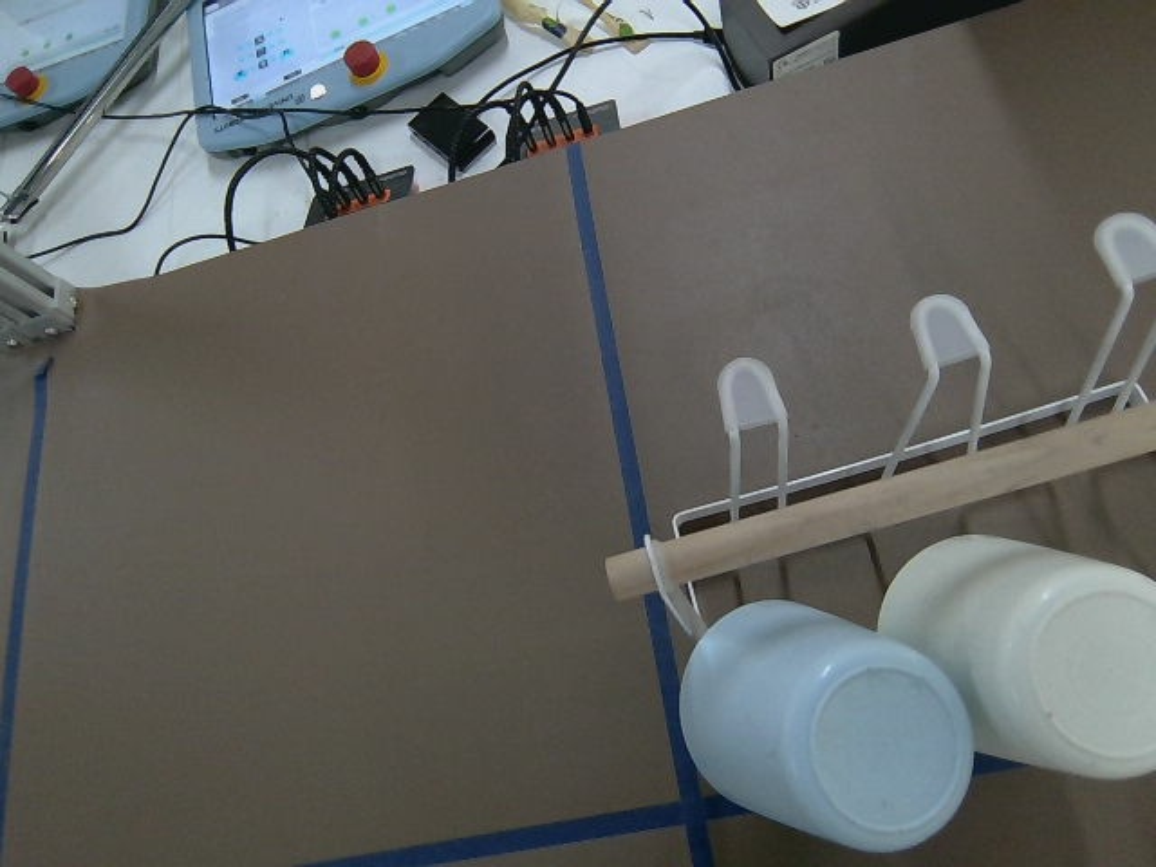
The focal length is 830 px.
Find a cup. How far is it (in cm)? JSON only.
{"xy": [820, 723], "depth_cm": 23.1}
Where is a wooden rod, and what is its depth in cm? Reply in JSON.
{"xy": [1113, 438], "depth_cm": 23.2}
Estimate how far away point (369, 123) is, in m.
0.733
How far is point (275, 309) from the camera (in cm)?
55.7
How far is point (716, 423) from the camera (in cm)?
44.9
